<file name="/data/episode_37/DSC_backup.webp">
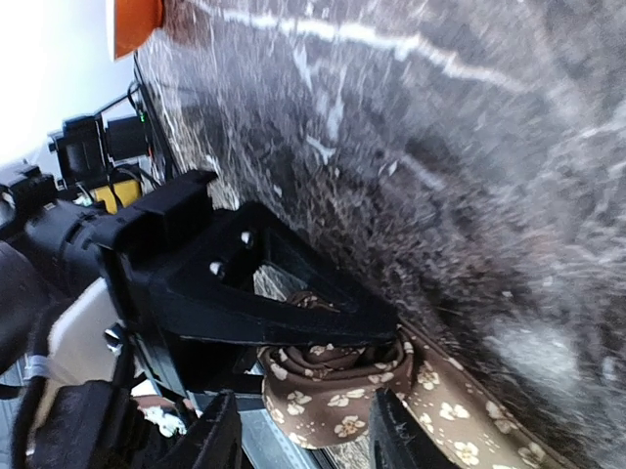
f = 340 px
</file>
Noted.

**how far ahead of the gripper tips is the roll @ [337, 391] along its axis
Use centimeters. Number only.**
0.8

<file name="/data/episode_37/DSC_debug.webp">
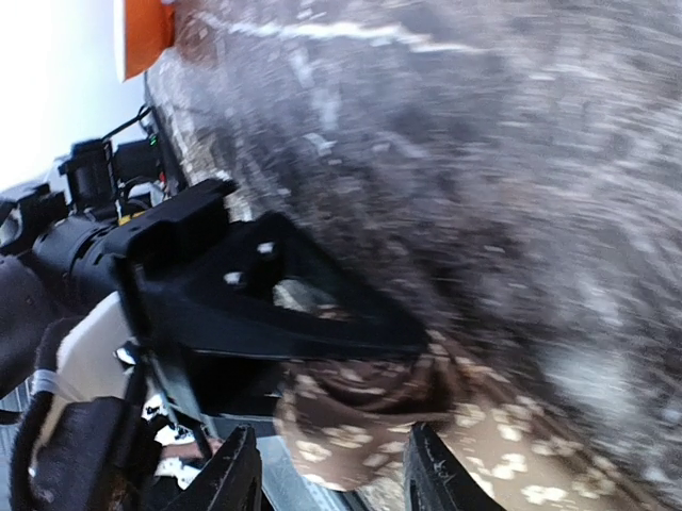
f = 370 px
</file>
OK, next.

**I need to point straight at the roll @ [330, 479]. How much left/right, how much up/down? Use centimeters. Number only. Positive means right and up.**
-0.1, -3.0

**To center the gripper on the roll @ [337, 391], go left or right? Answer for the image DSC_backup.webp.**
right

